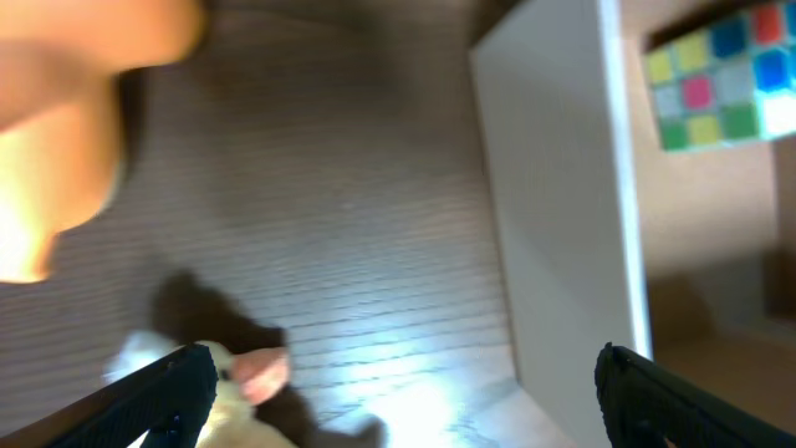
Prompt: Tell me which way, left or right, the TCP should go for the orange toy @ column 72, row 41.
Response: left

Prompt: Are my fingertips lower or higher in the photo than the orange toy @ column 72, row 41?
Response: lower

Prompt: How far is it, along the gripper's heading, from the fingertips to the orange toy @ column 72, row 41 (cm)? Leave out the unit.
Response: 6.8

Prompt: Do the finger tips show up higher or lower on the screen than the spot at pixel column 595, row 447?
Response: higher

